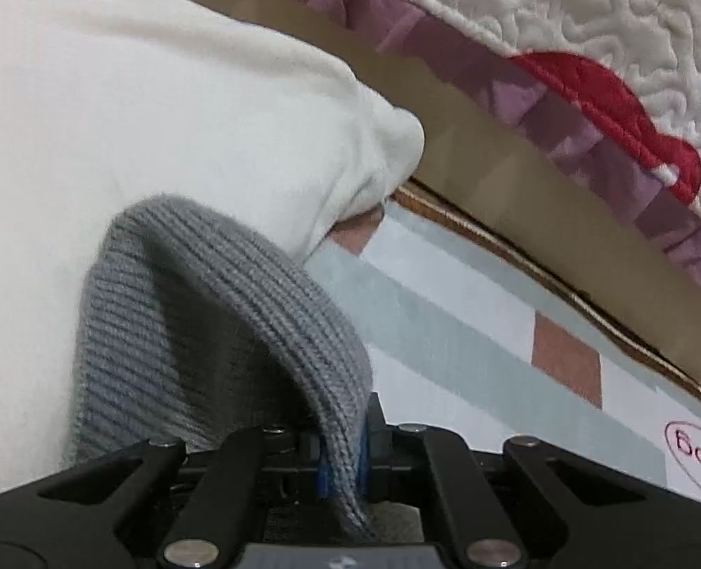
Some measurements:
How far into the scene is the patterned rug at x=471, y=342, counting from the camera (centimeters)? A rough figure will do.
31

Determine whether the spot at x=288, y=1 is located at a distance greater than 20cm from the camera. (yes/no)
Yes

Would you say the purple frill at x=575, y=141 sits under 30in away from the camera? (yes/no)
Yes

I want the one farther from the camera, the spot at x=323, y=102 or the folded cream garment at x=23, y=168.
spot at x=323, y=102

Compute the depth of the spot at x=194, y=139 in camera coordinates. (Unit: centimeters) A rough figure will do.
21

